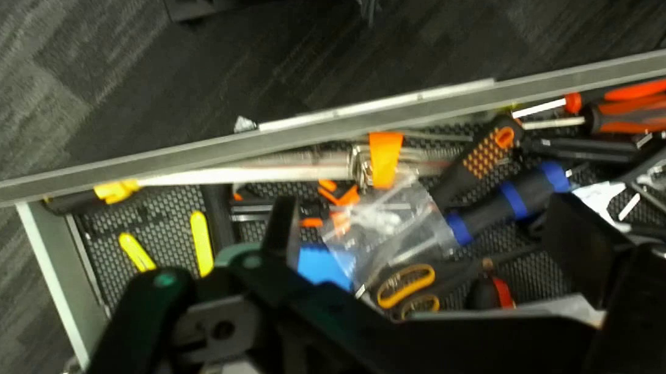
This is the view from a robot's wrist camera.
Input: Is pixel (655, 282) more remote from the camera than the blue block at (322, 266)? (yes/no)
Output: no
